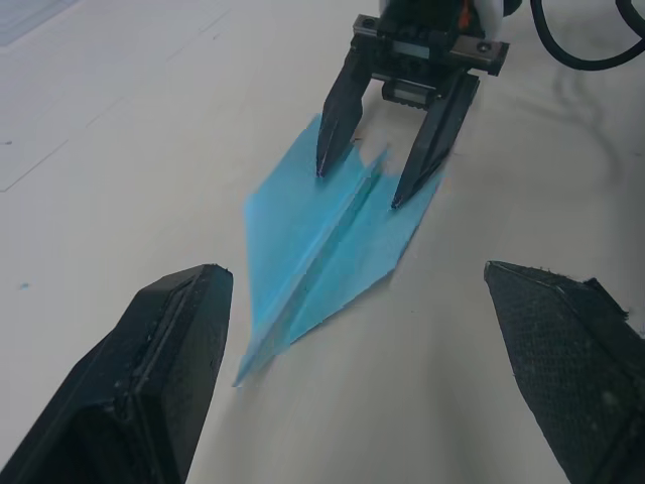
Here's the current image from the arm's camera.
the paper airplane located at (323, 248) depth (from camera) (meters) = 0.206
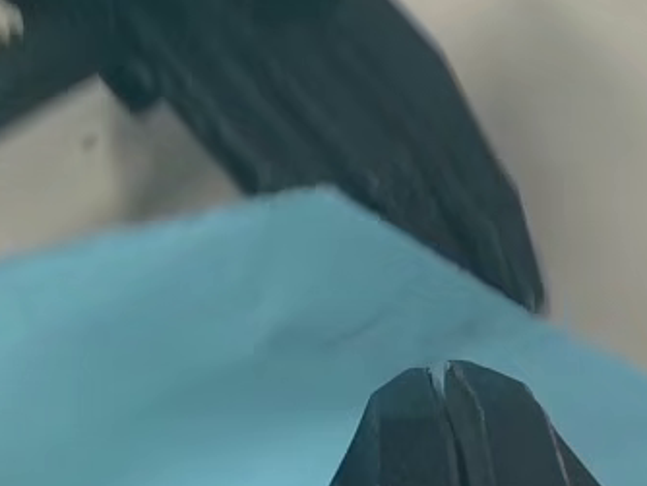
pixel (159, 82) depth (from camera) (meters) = 0.114
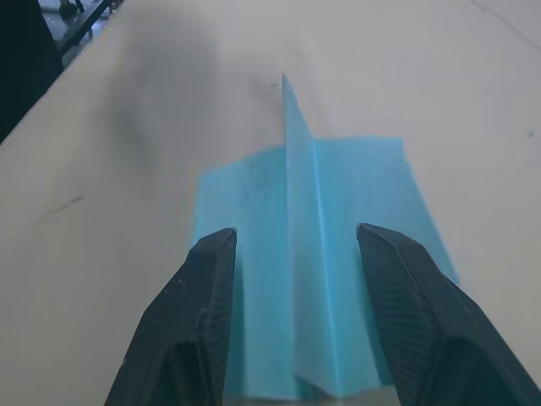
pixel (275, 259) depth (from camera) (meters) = 0.104
